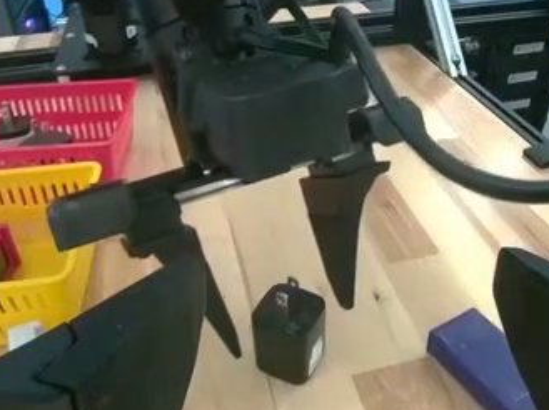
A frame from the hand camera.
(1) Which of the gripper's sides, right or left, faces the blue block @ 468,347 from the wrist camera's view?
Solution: Right.
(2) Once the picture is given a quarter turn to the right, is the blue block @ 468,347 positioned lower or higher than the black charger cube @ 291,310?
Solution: Lower.
